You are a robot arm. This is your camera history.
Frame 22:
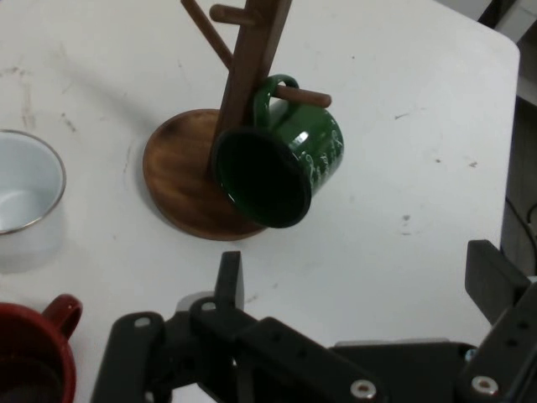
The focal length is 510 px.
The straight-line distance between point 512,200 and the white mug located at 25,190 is one thousand two hundred fifty-nine millimetres.
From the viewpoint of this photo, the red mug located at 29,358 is three hundred sixty-six millimetres away.
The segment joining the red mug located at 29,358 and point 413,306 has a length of three hundred twenty-eight millimetres.
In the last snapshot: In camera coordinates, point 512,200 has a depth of one thousand three hundred fifty-eight millimetres.
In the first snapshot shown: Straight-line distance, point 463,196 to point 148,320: five hundred seven millimetres.
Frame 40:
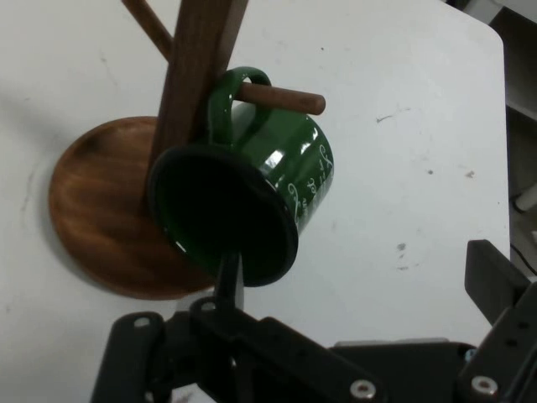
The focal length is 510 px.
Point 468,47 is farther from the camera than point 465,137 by ninety-seven millimetres.
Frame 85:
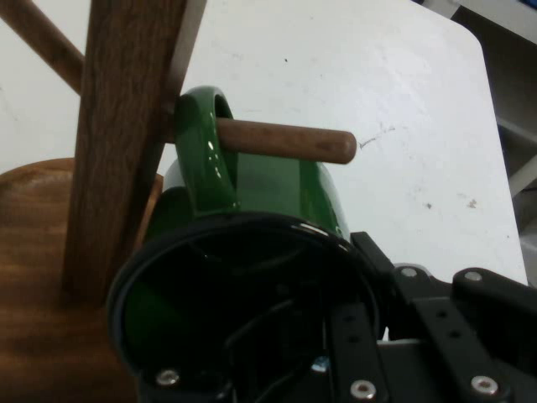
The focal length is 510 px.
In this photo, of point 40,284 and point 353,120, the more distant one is point 353,120.
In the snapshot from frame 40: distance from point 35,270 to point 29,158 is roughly eighty-six millimetres
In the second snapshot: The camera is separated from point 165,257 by three hundred thirty-nine millimetres.
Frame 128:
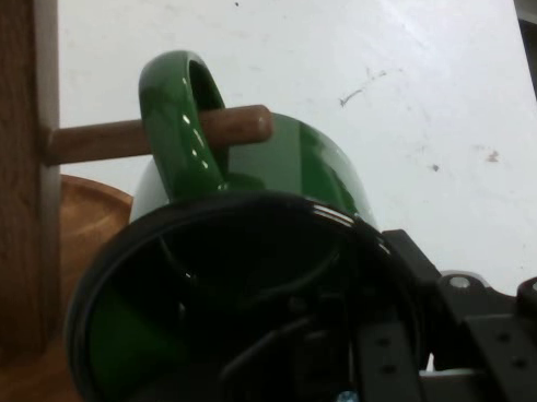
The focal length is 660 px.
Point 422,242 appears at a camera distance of three hundred seventy-seven millimetres.
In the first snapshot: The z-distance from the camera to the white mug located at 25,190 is four hundred twenty-six millimetres.
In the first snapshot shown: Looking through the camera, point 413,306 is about four hundred eighty-one millimetres away.
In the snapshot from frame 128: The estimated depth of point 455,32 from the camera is four hundred ninety-six millimetres.
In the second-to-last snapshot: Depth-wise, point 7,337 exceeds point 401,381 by one hundred twenty-two millimetres.
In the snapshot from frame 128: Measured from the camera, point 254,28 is four hundred forty millimetres away.
